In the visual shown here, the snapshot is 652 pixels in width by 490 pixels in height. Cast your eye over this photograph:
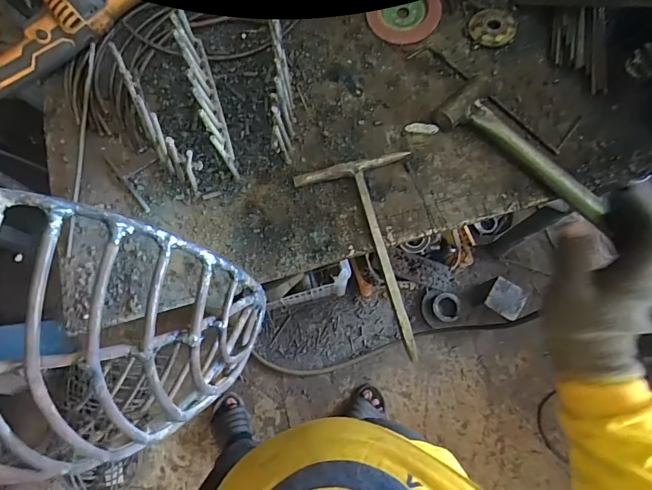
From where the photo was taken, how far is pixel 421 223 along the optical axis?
0.455 m

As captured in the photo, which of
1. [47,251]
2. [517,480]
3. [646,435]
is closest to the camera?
[47,251]

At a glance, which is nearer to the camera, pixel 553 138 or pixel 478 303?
pixel 553 138

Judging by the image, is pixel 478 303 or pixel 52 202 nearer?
pixel 52 202

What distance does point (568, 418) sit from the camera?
1.148 ft

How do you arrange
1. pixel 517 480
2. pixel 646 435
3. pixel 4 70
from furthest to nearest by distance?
pixel 517 480 > pixel 4 70 > pixel 646 435

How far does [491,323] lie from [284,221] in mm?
920

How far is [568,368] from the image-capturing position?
348 millimetres

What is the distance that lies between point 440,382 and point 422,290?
0.880 ft

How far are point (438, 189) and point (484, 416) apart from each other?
0.983 meters

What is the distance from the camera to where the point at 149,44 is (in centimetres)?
50.9

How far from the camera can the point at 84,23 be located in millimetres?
464

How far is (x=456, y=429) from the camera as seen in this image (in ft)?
3.943

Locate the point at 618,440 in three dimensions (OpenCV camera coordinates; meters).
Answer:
(0.215, 0.144, 0.315)

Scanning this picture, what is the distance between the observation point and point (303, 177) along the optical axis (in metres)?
0.455

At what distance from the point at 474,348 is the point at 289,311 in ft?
1.835

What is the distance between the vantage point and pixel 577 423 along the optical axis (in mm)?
341

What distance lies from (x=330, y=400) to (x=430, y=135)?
94.9 cm

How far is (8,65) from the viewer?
17.98 inches

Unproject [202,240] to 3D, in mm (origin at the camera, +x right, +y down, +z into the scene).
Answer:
(-131, -5, 443)

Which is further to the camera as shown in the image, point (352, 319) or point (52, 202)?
point (352, 319)

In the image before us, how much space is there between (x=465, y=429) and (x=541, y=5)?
107.9 centimetres

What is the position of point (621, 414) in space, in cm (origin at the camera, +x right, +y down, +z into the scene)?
(22.1, 12.6, 32.0)
